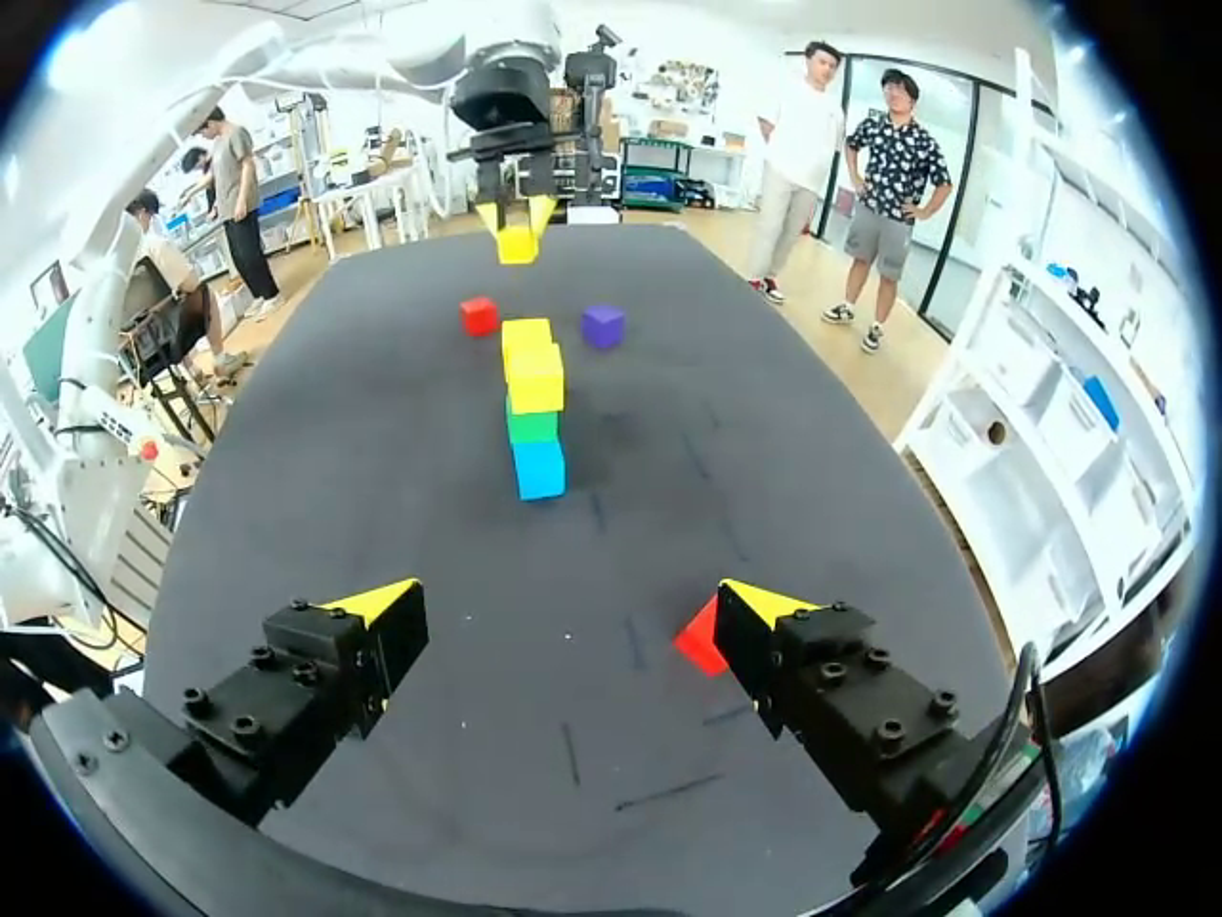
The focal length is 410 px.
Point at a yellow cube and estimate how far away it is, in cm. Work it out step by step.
Position in the image: (537, 367)
Opposite edges: (533, 347), (537, 410)
Size in the image = √((537 − 533)² + (410 − 347)²) = 63 px
True size ≈ 3.6 cm
Depth = focal length × true size / size in the image = 410 × 3.6 / 63 = 23.4 cm
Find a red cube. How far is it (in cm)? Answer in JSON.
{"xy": [482, 319], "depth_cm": 39.6}
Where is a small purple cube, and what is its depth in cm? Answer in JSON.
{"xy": [604, 323], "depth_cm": 37.4}
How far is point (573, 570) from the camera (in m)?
0.232
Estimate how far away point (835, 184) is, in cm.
294.1
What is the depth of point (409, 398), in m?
0.338
